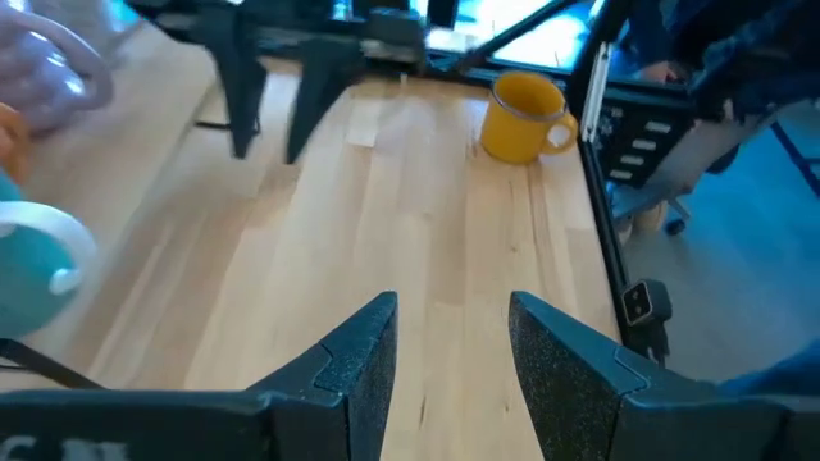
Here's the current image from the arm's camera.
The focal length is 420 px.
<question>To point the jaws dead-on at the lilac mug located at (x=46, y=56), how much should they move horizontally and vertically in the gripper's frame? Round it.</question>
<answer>33 centimetres to the left; 8 centimetres up</answer>
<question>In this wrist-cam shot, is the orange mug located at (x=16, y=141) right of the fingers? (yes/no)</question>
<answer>no</answer>
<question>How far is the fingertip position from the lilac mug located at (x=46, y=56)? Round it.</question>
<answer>~45 centimetres</answer>
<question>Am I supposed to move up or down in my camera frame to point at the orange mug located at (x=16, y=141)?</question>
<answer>up</answer>
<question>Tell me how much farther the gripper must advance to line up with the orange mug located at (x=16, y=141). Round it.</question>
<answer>~24 centimetres</answer>
